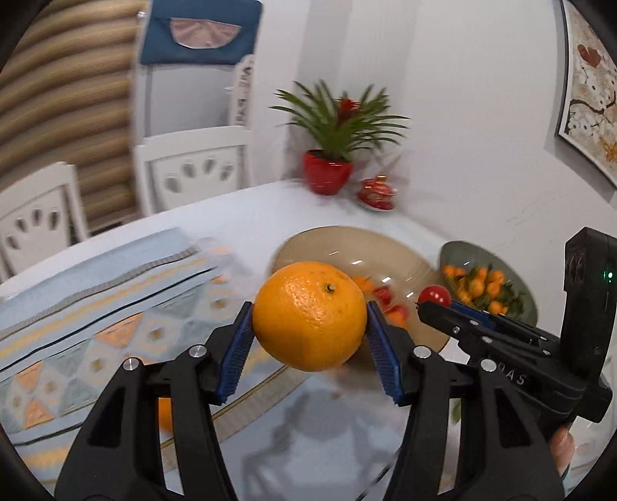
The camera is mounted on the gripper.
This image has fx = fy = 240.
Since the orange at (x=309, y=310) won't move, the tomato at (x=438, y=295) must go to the left in the image to meet it.
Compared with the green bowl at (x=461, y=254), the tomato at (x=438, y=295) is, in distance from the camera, closer.
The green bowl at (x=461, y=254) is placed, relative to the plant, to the right in this shot.
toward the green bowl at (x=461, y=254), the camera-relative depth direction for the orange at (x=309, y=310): farther
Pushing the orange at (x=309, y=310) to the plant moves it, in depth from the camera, farther
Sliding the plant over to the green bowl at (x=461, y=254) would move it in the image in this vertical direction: down.
